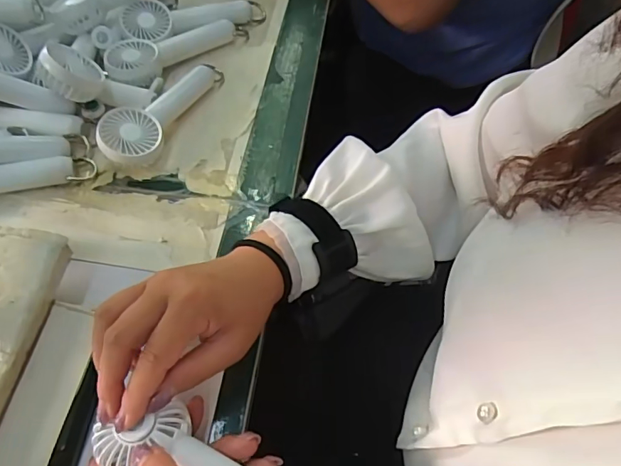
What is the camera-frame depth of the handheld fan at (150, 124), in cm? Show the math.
Edges: (96, 145), (222, 80)
True size across the view: about 13.9 cm
Apparent size = sqrt((222 - 96)^2 + (145 - 80)^2) = 142 px
Focal length: about 470 px
Distance = focal length * true size / apparent size = 470 * 13.9 / 142 = 46.0 cm
